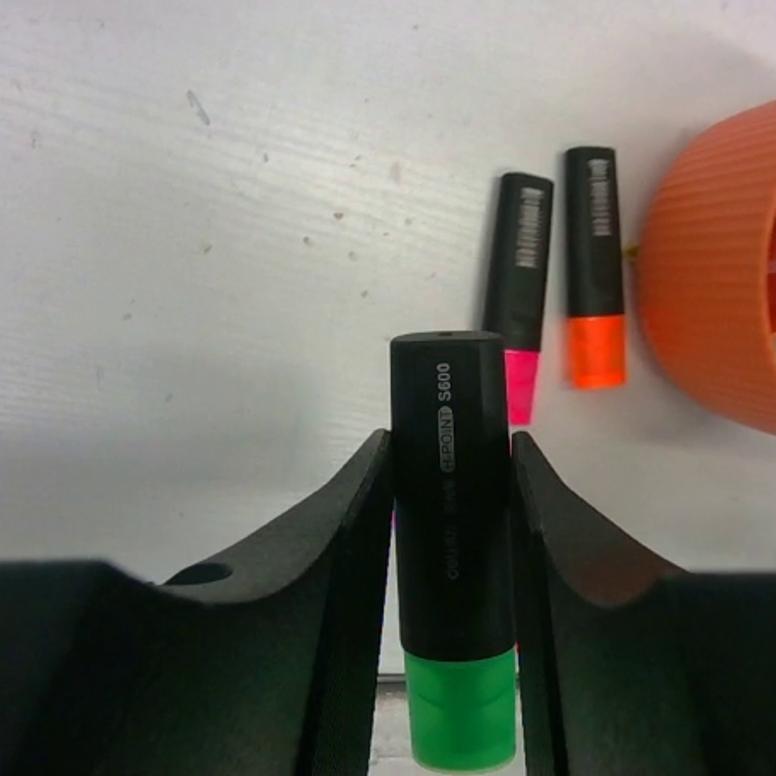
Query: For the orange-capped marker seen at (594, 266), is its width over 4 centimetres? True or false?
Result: False.
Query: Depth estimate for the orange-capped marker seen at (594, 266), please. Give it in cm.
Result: ~28.8 centimetres.
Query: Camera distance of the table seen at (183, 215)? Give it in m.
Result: ~0.236 metres.
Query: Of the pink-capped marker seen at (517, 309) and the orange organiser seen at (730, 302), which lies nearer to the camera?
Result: The orange organiser.
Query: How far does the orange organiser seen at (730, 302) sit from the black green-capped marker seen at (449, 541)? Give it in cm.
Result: ~14.7 centimetres.
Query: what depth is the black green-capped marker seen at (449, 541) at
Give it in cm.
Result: ~14.1 centimetres.
